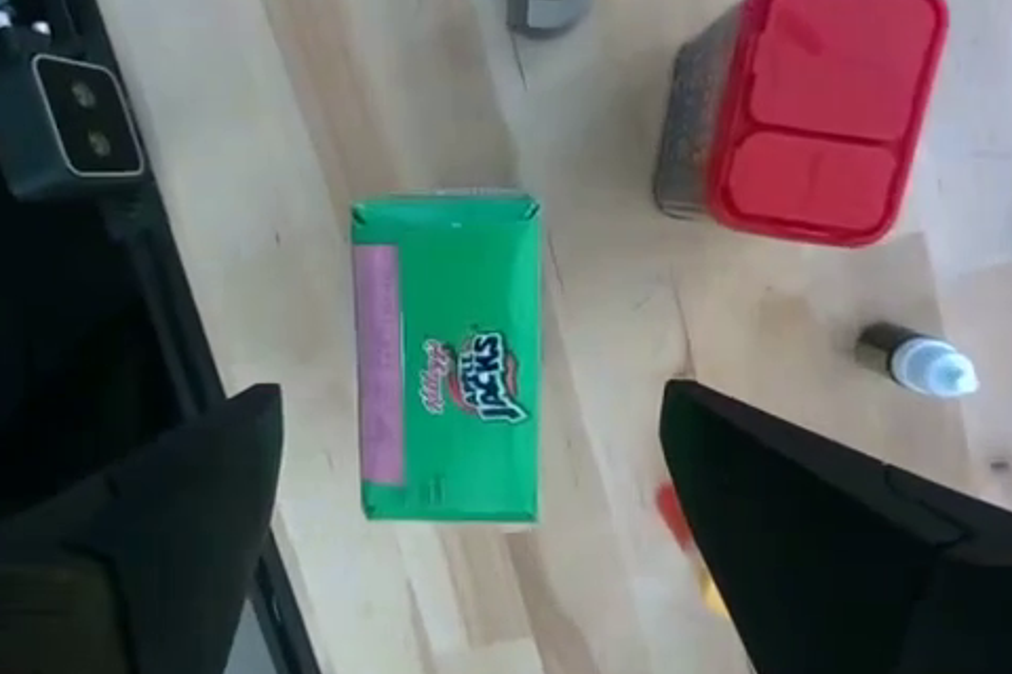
Query: I'd like to know the width of the small dropper bottle.
[A] 3.0 centimeters
[B] 1.8 centimeters
Result: B
Query: Compute the norm of the vector from the green carton at (448, 354) to the small dropper bottle at (918, 361).
[A] 36.4 centimeters
[B] 17.2 centimeters
Result: B
Query: What is the longest dimension of the small dropper bottle?
[A] 14.8 centimeters
[B] 7.9 centimeters
[C] 4.3 centimeters
Result: C
Query: Where along the depth axis is the green carton, counting from the camera?
[A] 21.5 centimeters
[B] 6.9 centimeters
[C] 10.0 centimeters
[D] 14.7 centimeters
Result: D
Query: Could you check which is nearer to the camera, the red-lidded tin or the small dropper bottle?
[A] the red-lidded tin
[B] the small dropper bottle
Result: A
